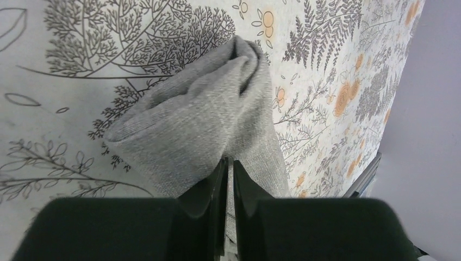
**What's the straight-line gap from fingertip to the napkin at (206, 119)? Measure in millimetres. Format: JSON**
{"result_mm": 49}

